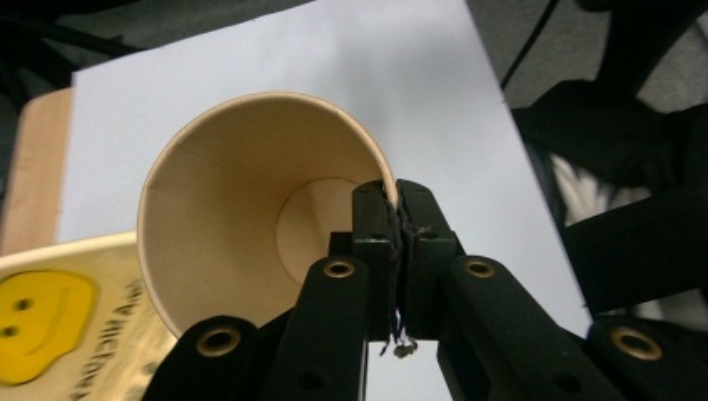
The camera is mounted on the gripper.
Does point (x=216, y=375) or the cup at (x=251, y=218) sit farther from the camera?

The cup at (x=251, y=218).

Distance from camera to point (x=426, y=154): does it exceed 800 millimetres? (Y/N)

N.

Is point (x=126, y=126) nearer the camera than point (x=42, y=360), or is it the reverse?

Point (x=42, y=360).

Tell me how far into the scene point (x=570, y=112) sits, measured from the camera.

400 millimetres.

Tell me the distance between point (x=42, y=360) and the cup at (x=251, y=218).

228 millimetres.

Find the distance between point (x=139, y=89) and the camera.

460 millimetres.

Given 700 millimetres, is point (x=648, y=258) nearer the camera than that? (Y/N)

Y.

